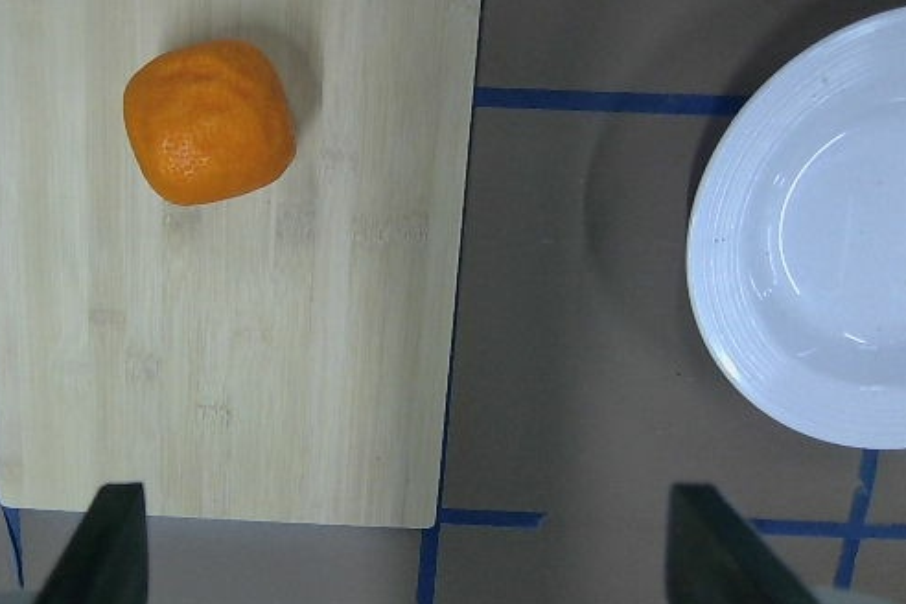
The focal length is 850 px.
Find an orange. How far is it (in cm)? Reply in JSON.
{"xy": [210, 120], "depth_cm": 35.1}
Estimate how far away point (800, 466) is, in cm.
47.2
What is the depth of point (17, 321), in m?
0.448
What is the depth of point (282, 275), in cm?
43.8
